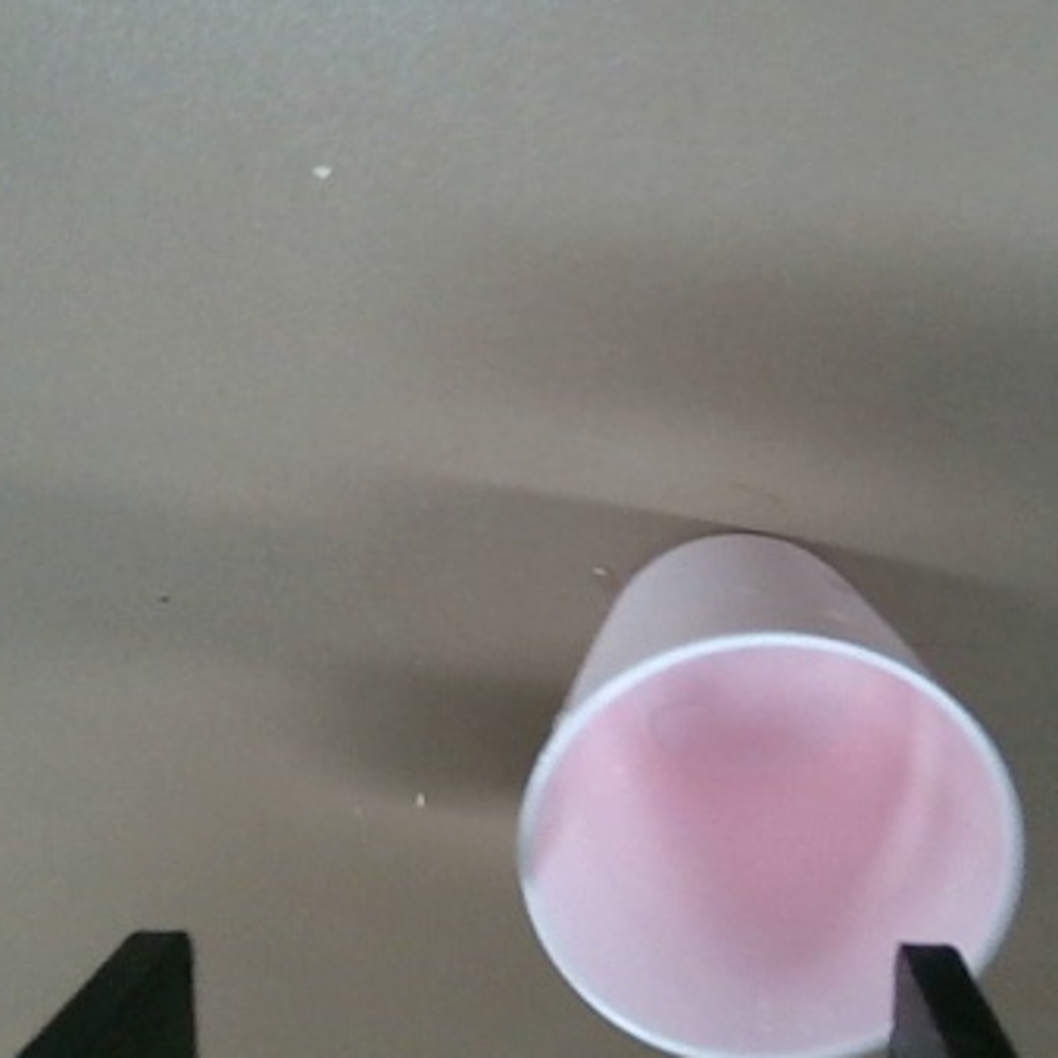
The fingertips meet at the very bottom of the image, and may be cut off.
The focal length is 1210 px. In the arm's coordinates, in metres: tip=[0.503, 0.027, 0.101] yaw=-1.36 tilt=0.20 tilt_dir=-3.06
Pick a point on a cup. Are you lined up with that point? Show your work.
Cup: at (775, 766)
Where the gripper would land: (562, 876)
Offset right in the image ≈ 0.042 m
Offset up in the image ≈ -0.015 m, ignoring height (the point only appears above the landing spot because of the viewpoint)
Image right, in the arm's axes = (cos(yaw), sin(yaw)) = (cos(-1.36), sin(-1.36)) = (0.209, -0.978)
Image up, in the arm's axes = (-sin(yaw), cos(yaw)) = (0.978, 0.209)
Move = offset right × image right + offset up × image up = 0.042 × (0.209, -0.978) + (-0.015) × (0.978, 0.209) = (-0.006, -0.044) m
Target = tip + move = (0.503, 0.027) + (-0.006, -0.044) = (0.497, -0.017) m
Distance to move = √((-0.006)² + (-0.044)²) = 0.044 m
Lined up (within 0.02 m)? 0.044 ≥ 0.02, so no
